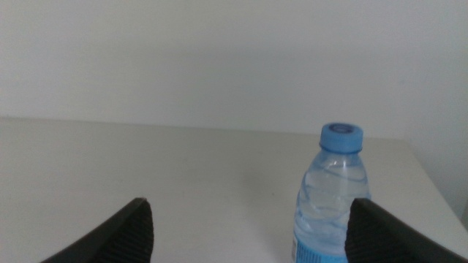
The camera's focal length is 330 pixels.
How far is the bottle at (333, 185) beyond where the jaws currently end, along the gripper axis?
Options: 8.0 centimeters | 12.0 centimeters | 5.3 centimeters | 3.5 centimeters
12.0 centimeters

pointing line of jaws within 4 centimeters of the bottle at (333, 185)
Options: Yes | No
No

